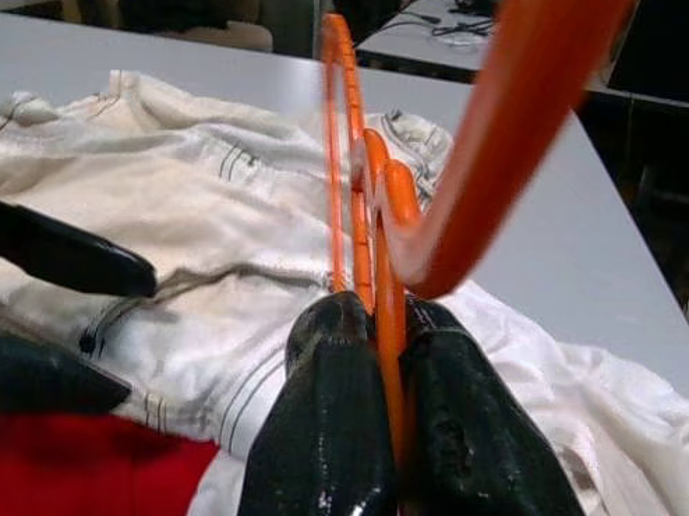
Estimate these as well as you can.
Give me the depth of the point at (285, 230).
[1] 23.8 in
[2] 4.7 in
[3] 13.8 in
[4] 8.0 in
3
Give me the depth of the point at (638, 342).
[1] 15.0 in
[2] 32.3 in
1
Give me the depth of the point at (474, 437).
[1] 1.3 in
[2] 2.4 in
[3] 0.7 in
2
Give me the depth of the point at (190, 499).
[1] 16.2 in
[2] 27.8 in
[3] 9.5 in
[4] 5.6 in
3
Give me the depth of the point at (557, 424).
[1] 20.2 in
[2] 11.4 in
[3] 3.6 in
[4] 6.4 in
2
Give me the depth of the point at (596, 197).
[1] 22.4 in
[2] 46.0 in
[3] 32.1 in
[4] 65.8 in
1
